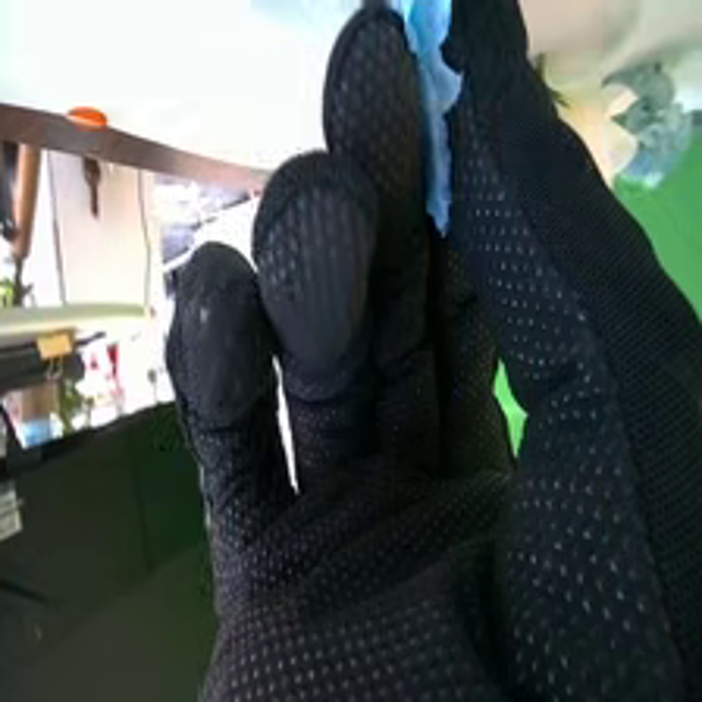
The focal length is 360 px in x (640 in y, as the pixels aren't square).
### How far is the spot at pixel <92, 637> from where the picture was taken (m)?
0.533 metres.

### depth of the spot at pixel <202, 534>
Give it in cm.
65.2 centimetres.

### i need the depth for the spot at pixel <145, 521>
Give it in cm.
59.4 centimetres.

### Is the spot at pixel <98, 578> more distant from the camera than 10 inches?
Yes.

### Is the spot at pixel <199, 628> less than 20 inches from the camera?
No.

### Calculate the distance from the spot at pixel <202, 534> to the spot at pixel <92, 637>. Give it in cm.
17.5 centimetres.

